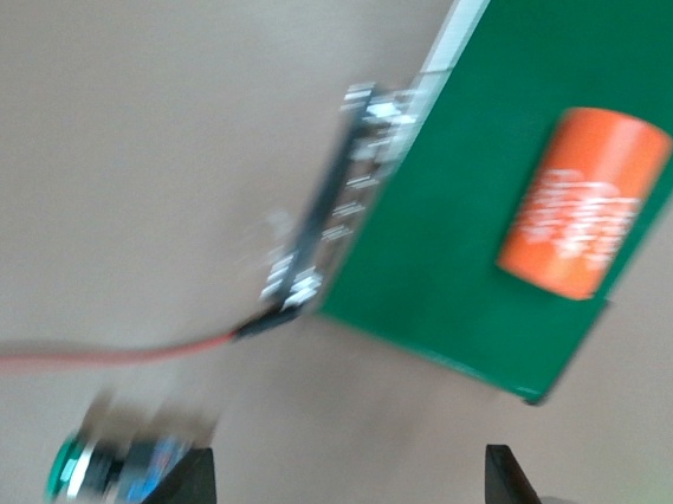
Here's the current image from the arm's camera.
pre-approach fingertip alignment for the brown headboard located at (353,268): no brown headboard in view
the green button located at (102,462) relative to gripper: left 17.0 centimeters, down 6.3 centimeters, forward 12.2 centimeters
